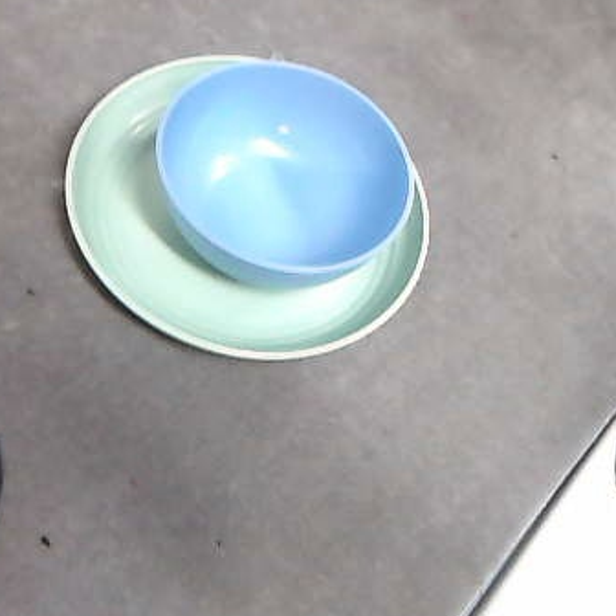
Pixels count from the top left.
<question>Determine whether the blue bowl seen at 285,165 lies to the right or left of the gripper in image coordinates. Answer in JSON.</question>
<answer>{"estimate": "left"}</answer>
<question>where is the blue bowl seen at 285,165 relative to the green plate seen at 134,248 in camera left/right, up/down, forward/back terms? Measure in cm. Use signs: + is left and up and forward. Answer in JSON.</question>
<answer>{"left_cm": -7.7, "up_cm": 4.8, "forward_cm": 5.1}</answer>
